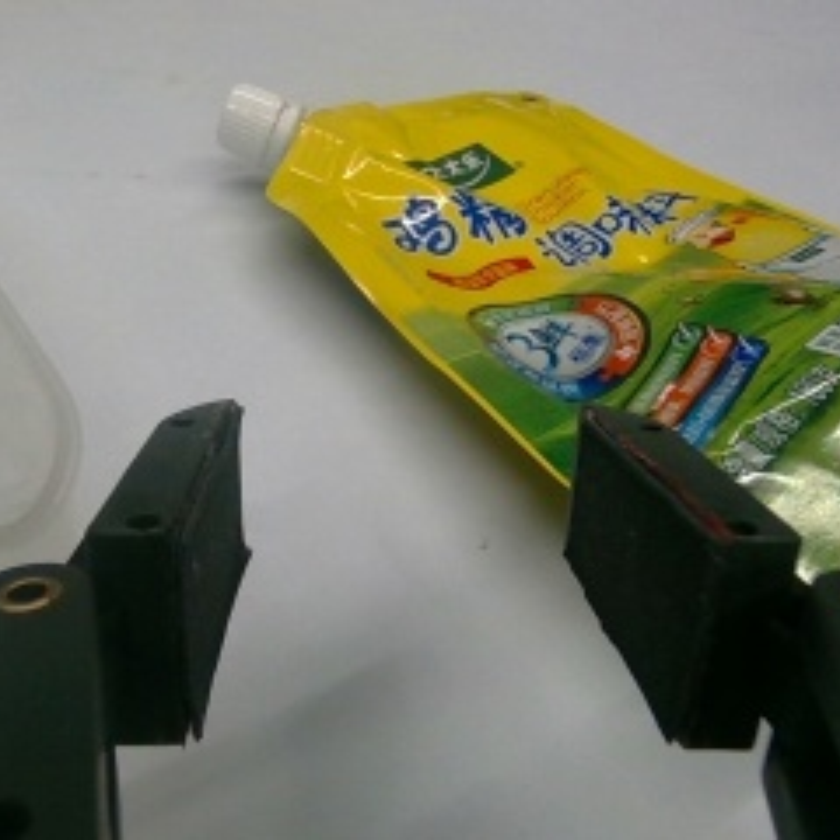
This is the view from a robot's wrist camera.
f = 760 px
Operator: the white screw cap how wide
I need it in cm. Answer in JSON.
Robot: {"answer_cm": 2.1}
